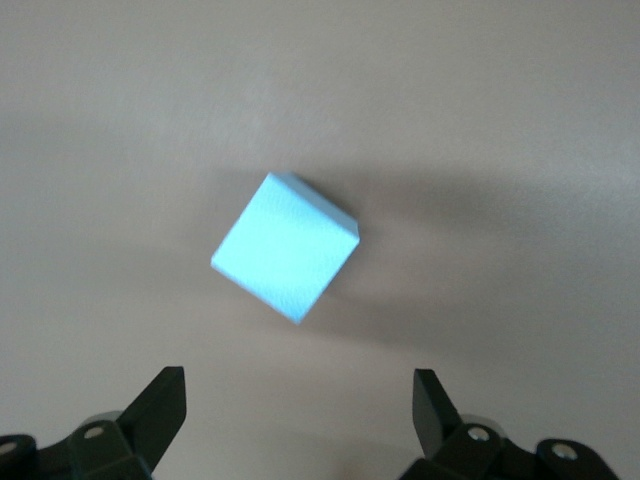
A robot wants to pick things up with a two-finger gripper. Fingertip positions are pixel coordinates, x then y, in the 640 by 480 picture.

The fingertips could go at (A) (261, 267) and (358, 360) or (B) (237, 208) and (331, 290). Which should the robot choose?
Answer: B

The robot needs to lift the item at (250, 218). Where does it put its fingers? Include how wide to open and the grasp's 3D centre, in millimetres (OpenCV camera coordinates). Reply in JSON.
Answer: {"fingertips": [[236, 201], [346, 279]], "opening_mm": 82, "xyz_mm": [-19, -2, 238]}

